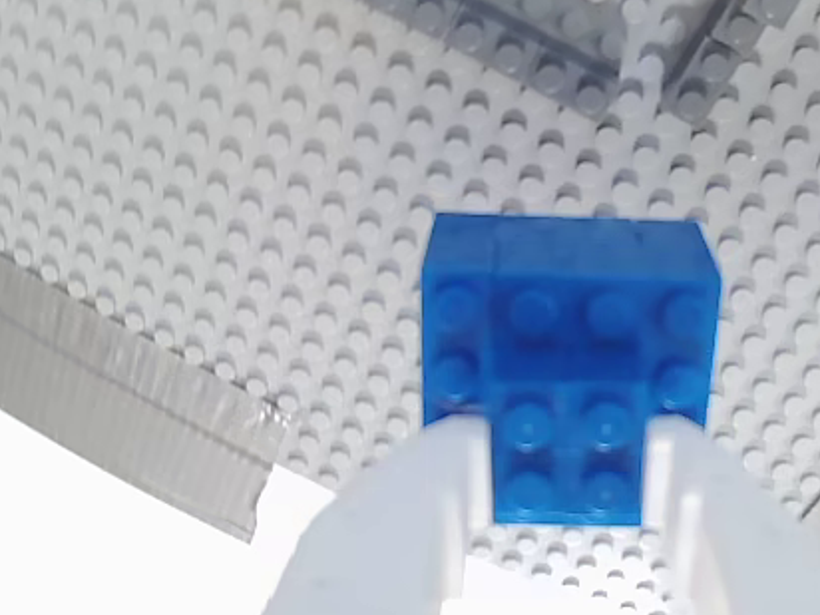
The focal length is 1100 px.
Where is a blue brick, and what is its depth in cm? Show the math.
Pixel: (570, 329)
Opposite edges: (424, 367), (711, 373)
Size in the image = √((711 − 424)² + (373 − 367)²) = 287 px
Real size ≈ 3.2 cm
Distance = focal length × real size / size in the image = 1100 × 3.2 / 287 = 12.3 cm
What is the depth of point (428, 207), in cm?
21.5
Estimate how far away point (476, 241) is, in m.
0.128
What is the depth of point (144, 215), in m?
0.221
